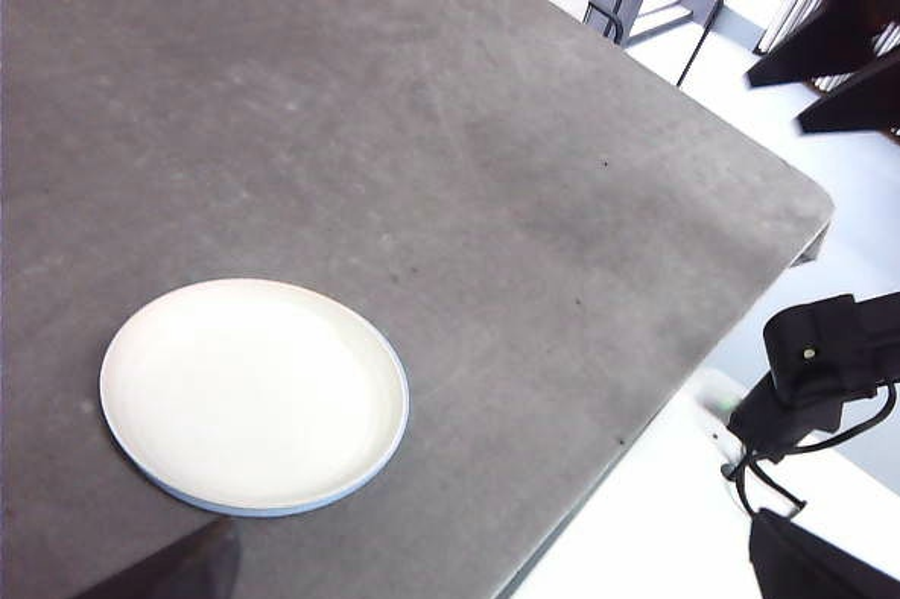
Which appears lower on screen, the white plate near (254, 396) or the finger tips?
The finger tips
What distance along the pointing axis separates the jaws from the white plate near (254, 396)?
0.367 m
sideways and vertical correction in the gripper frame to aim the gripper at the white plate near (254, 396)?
Left: 0.181 m, down: 0.129 m
